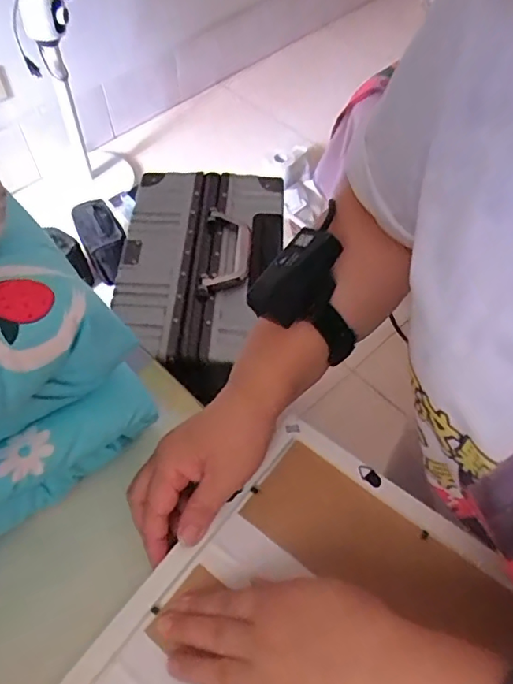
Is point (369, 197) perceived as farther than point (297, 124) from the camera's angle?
No

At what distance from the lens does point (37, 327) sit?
296 mm

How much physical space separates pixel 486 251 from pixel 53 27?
139.0 centimetres

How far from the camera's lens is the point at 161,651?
13.47 inches

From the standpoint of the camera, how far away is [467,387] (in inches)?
10.28

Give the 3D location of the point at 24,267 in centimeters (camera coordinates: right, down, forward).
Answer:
(-13.8, -4.4, 31.9)

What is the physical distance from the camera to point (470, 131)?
0.822 feet

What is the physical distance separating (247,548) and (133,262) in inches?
20.61

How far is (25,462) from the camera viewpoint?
0.347 meters

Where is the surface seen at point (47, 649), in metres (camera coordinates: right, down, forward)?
(-0.146, 0.215, 0.361)

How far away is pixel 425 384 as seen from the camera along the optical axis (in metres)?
0.288

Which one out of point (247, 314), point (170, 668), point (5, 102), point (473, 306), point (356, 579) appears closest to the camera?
point (473, 306)

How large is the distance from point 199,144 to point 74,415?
176.4cm

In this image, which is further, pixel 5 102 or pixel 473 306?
pixel 5 102

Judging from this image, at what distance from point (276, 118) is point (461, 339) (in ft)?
6.531

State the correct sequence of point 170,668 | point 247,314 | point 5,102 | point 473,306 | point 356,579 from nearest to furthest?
point 473,306 → point 170,668 → point 356,579 → point 247,314 → point 5,102

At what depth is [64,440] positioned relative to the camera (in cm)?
36.7

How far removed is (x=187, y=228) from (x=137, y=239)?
7.7 centimetres

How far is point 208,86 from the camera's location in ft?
6.452

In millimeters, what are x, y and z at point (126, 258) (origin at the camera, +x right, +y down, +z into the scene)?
(-192, -123, 795)

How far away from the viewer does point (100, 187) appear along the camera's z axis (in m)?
1.791

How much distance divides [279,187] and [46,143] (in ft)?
3.433

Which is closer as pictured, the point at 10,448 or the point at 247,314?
the point at 10,448
